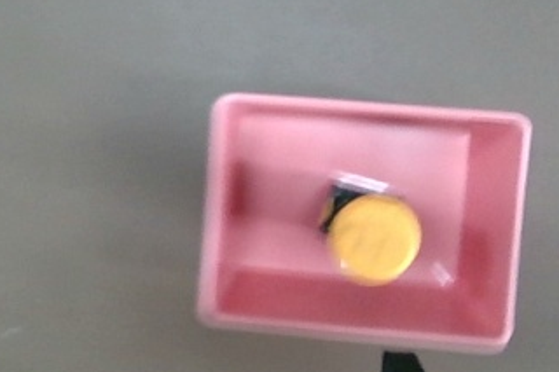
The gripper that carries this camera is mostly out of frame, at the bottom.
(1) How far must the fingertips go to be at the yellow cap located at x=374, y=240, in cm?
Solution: around 15.3 cm
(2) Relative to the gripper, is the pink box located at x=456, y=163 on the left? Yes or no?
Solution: no
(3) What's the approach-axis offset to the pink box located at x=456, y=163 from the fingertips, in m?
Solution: around 0.208 m
